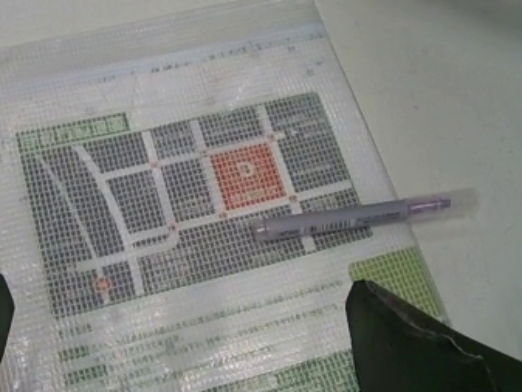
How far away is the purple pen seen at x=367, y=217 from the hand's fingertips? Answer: Around 7.4 inches
